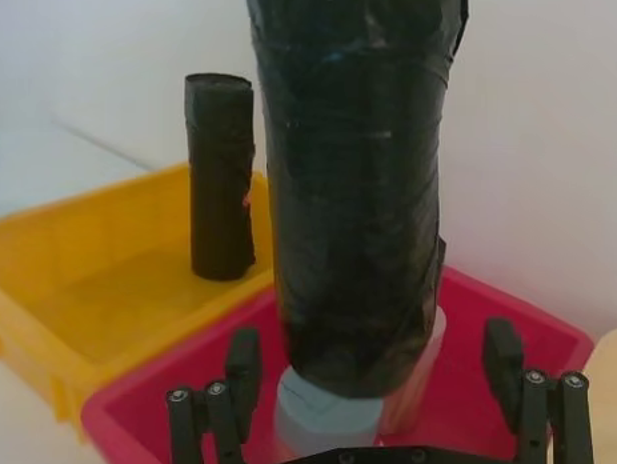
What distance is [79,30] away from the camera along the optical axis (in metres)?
0.624

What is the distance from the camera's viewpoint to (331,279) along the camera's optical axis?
0.144m

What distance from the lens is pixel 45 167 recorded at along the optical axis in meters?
0.609

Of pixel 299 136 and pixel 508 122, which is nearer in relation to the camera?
pixel 299 136

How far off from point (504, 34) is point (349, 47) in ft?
0.886

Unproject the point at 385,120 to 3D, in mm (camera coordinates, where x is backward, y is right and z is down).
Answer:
(-119, 18, -25)

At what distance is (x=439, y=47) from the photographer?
0.115 m

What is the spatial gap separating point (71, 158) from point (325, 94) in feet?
1.936

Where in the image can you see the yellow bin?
(43, 268)

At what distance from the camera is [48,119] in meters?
0.732

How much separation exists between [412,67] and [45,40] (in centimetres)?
68.6

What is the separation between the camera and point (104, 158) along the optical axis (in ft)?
2.112

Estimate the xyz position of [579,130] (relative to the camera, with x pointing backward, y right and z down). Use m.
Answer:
(-0.327, 0.176, -0.066)

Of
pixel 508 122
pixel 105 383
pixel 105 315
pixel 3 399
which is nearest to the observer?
pixel 105 383

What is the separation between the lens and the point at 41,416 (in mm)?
317

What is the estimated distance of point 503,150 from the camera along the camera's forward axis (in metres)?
0.365

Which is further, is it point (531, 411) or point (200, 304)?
point (200, 304)

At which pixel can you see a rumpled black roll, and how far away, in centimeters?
(221, 176), 39.2 centimeters

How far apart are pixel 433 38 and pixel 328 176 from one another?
40mm
